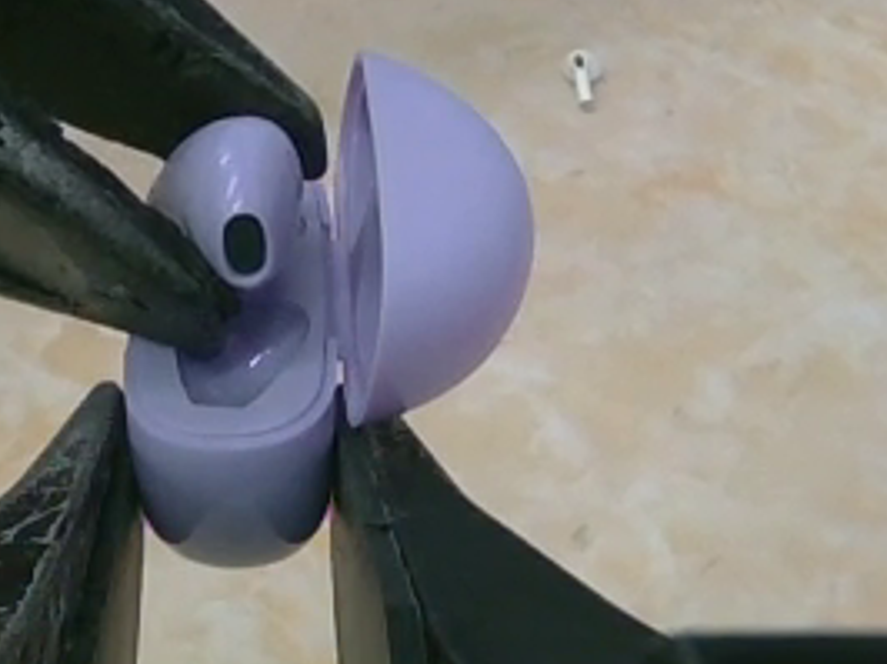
> Going from the lid at pixel x=425, y=225 to the tiny white earbud at pixel x=578, y=75, what are the camera-frame left/right, up/down and forward/back distances? Answer in centimetres.
11.4cm to the right, then 6.9cm up, then 44.7cm forward
> With an aperture of 3cm, is the gripper too narrow for the lid? Write 1 for yes and 0 for no.
0
